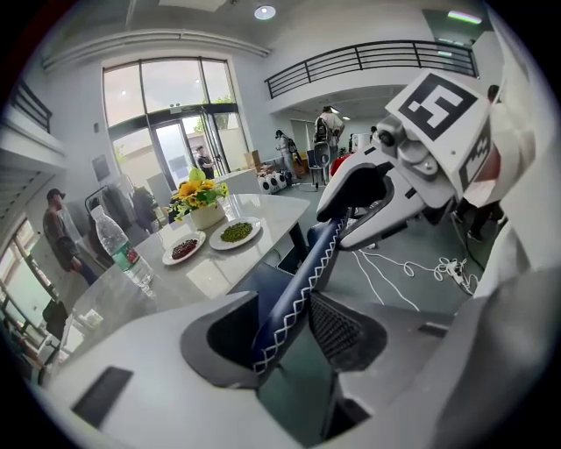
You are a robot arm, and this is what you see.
Question: Order the surface at (381, 204) and the surface at (260, 221) by distance to the camera: which is closest?
Answer: Looks like the surface at (381, 204).

Question: Order the surface at (224, 138) and the surface at (180, 123) by distance to the camera: which is closest?
Answer: Looks like the surface at (180, 123).

Question: Order the surface at (275, 327) and the surface at (260, 184) by distance to the camera: which is closest?
Answer: Looks like the surface at (275, 327).

Question: Checking: how far is the surface at (326, 240) from my camera right now (centimeters)?
Answer: 13.4 centimetres.

Question: Could you work out the distance between the surface at (326, 240) and the surface at (260, 184) (centimeters)?
Answer: About 284.4 centimetres.

